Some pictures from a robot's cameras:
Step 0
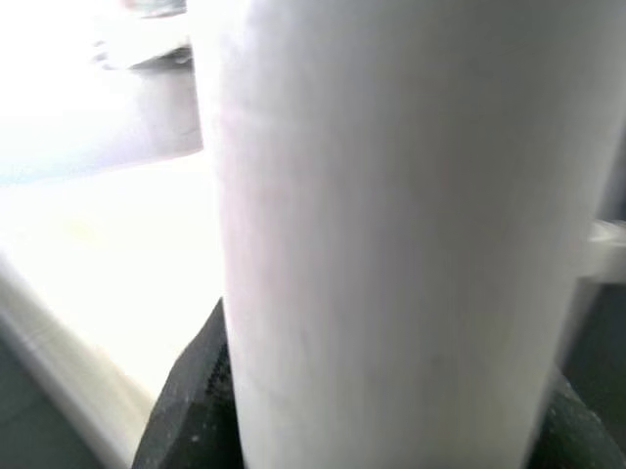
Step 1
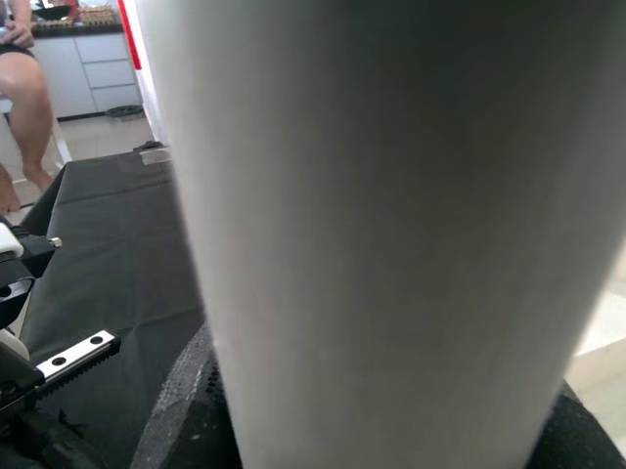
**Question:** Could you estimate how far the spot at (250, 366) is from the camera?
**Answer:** Approximately 2.4 in

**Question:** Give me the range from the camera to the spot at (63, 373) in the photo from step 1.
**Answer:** Approximately 8.8 in

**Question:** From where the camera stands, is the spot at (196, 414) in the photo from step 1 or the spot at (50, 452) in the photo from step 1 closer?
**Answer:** The spot at (196, 414) in the photo from step 1

